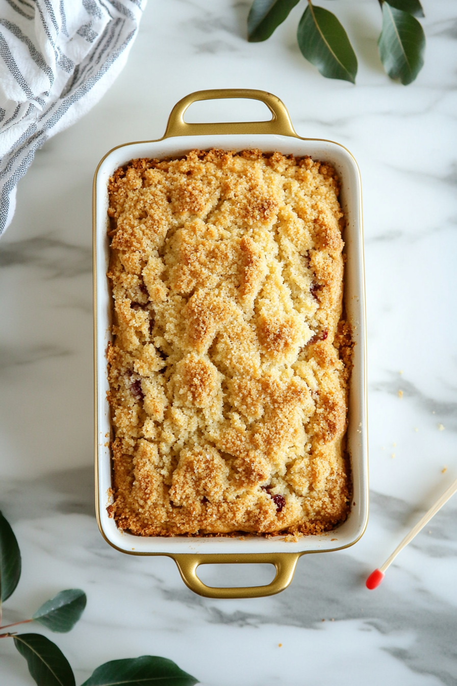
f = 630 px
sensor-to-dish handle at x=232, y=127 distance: 28.6 cm
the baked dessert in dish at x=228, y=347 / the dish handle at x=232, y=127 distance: 10.0 cm
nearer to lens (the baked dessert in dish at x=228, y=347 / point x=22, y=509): the baked dessert in dish at x=228, y=347
